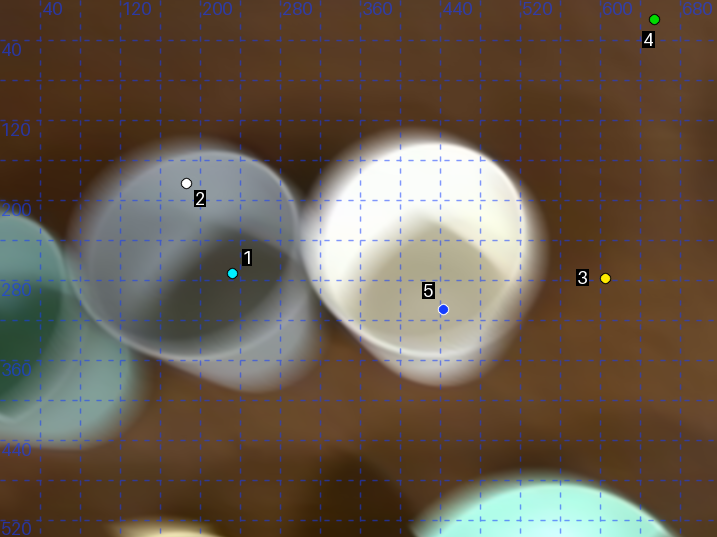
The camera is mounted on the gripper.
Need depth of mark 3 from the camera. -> Roughly 360 millimeters.
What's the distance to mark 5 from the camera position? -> Roughly 361 millimeters.
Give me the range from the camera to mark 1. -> Roughly 370 millimeters.
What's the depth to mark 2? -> Roughly 322 millimeters.
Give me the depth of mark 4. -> Roughly 409 millimeters.
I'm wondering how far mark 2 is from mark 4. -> Roughly 245 millimeters.
